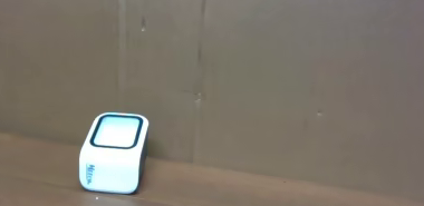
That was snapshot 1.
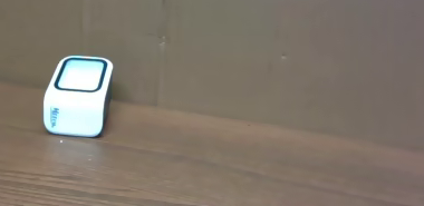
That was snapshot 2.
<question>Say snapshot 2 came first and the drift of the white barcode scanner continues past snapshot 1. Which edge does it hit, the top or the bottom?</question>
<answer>The bottom</answer>
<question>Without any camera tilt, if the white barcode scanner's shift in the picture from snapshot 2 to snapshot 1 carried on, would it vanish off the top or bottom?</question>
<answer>Bottom</answer>
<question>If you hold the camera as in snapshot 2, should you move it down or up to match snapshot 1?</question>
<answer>Up</answer>
